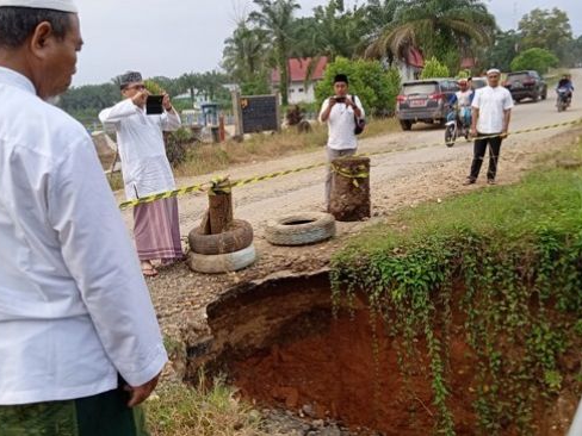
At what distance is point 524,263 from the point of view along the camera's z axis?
4.77 metres

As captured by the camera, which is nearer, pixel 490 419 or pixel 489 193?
pixel 490 419

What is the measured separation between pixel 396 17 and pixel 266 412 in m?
27.0

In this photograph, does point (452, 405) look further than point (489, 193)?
No

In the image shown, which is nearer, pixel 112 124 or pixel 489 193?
pixel 112 124

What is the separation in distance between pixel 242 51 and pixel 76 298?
42966 mm

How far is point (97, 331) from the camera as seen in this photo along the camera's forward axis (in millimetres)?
1557

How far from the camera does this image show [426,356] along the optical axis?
5.24 meters

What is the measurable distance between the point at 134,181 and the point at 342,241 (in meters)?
2.15

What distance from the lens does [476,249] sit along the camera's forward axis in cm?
495

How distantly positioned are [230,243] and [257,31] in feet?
124

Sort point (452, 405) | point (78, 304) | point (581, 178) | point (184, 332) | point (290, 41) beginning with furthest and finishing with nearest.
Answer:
point (290, 41) > point (581, 178) > point (452, 405) > point (184, 332) > point (78, 304)

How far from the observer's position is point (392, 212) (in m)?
6.80

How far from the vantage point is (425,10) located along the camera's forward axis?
26745 mm

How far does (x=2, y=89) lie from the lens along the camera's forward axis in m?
1.47

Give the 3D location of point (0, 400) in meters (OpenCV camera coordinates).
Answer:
(-0.78, 0.49, 1.51)

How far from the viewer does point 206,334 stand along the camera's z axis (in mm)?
4684

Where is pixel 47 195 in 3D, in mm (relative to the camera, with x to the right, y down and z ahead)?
(-605, -55, 1404)

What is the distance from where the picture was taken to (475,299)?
16.2 ft

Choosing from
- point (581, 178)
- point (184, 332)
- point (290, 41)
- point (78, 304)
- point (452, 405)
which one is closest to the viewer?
point (78, 304)

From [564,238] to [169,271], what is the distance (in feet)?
12.0

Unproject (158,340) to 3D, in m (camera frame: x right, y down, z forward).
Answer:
(-0.39, 0.36, 1.66)

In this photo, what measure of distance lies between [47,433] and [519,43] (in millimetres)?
72109
